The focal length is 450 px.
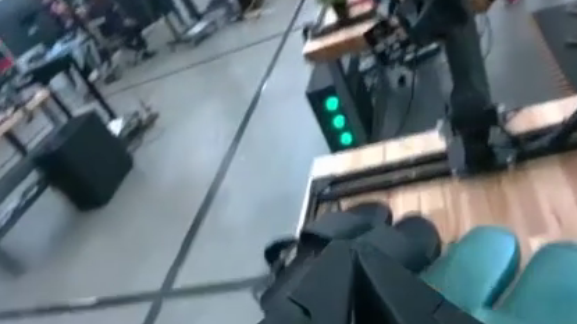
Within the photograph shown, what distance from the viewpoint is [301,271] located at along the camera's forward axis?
66.2cm

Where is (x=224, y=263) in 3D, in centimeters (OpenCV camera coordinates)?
(-33.9, 54.5, 240.9)

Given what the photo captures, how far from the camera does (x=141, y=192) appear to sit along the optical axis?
3558 mm

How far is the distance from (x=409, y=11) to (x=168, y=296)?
7.062 ft

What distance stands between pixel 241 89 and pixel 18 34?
199.6 centimetres

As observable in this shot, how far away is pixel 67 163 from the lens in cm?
346.9

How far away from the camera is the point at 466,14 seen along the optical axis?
22.32 inches

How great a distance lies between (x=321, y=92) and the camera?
249.7 cm

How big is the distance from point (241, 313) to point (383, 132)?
3.926ft

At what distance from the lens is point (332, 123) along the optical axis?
2580 mm

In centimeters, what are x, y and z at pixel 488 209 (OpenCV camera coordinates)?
(37.0, 8.7, 80.5)

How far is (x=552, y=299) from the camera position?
1.430 feet

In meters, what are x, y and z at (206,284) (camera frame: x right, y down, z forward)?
(-0.422, 0.636, 2.331)

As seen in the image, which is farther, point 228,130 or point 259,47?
point 259,47

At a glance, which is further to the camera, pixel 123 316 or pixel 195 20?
pixel 195 20

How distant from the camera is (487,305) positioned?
0.471 metres

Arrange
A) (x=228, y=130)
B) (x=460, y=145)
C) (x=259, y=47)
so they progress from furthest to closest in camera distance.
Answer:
(x=259, y=47)
(x=228, y=130)
(x=460, y=145)

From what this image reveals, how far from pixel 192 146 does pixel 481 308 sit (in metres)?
3.543

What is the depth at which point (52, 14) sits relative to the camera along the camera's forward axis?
4405 millimetres

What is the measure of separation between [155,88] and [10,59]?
5.251 ft

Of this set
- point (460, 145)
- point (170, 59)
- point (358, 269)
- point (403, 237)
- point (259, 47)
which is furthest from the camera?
point (170, 59)

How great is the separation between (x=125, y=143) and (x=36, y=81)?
36.23 inches

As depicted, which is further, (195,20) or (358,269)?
(195,20)
